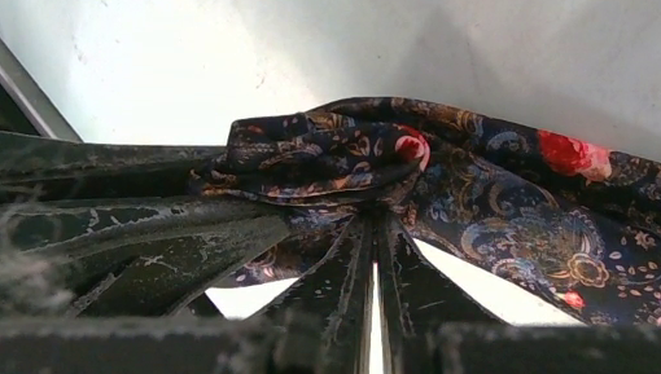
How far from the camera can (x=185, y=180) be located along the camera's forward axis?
0.122 meters

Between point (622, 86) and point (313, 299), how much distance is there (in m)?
0.085

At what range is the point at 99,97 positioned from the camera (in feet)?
0.859

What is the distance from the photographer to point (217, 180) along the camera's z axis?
0.123 m

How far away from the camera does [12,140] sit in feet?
0.346

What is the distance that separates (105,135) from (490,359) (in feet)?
0.861

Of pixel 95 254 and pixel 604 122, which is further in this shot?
pixel 604 122

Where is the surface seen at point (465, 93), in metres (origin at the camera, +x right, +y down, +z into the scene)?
(0.036, -0.025, 0.145)

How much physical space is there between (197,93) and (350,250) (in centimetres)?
12.3

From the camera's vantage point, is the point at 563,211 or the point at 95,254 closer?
the point at 95,254

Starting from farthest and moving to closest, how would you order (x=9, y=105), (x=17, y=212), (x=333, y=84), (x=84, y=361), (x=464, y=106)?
(x=9, y=105), (x=333, y=84), (x=464, y=106), (x=17, y=212), (x=84, y=361)

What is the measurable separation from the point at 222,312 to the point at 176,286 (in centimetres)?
14.8

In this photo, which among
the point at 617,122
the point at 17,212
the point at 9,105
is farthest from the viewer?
the point at 9,105

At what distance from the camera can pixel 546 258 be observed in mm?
135

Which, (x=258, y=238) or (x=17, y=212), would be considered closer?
(x=17, y=212)

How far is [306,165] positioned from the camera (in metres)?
0.127

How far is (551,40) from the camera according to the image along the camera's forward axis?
0.125 meters

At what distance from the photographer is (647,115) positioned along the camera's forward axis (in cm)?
11.9

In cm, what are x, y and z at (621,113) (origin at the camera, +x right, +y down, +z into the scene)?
(6.7, -1.7, 12.2)

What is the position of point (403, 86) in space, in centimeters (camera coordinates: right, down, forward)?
(2.1, -2.9, 15.6)

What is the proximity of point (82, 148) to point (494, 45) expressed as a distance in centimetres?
9.6

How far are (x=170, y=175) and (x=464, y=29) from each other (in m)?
0.079

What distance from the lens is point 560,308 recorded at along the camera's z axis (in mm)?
141
